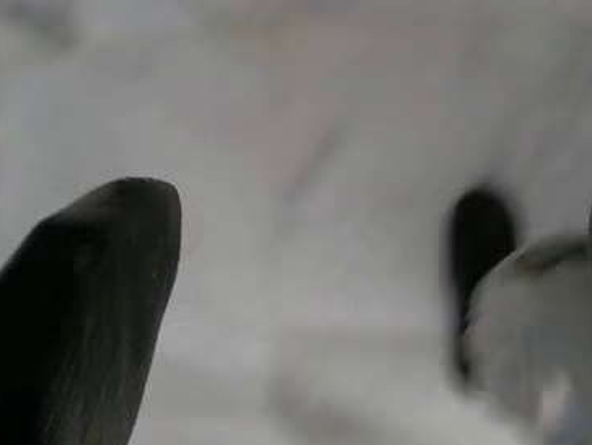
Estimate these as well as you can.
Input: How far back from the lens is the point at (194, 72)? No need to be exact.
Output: Close to 0.76 m.
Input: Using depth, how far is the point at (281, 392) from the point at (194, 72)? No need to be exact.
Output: Straight line: 0.37 m.
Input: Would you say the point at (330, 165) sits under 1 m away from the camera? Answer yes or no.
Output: Yes.
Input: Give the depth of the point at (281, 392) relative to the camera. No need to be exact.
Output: Approximately 0.72 m.
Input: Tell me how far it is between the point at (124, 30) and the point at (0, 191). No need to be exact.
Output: ~0.24 m
